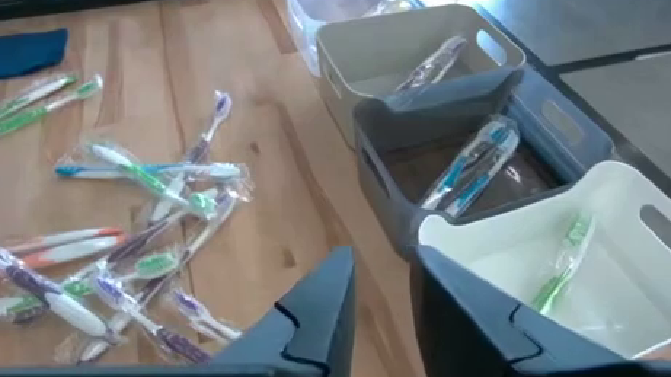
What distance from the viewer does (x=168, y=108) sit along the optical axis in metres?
0.54

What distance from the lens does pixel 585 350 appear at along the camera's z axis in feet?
0.20

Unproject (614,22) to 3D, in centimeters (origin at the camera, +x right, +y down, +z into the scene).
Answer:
(138.1, -82.0, 228.8)

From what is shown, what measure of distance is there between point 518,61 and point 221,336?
0.38 metres

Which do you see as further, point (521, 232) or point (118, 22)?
point (118, 22)

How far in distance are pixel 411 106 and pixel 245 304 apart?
0.23 m

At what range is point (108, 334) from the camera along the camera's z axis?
0.35 meters

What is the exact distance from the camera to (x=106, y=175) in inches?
18.42

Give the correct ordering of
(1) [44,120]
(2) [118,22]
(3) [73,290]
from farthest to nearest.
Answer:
(2) [118,22], (1) [44,120], (3) [73,290]

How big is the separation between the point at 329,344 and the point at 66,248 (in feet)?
1.35

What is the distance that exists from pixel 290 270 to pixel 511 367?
35.1 cm

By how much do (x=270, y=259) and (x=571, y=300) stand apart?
9.87 inches

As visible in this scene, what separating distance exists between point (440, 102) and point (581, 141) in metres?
0.13

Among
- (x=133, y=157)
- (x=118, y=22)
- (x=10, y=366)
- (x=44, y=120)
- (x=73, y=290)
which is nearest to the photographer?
(x=10, y=366)

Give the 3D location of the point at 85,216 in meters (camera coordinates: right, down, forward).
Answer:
(-0.229, 0.025, 0.437)

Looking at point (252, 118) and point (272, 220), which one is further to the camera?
point (252, 118)

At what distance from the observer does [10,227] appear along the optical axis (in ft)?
1.40

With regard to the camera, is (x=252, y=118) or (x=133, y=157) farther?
(x=252, y=118)

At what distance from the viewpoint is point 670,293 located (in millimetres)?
357

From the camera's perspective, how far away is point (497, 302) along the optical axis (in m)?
0.08

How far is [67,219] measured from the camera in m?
0.43

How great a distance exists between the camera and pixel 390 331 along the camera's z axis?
0.36m

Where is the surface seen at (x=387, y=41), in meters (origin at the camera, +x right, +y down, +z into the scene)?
(0.061, -0.170, 0.548)
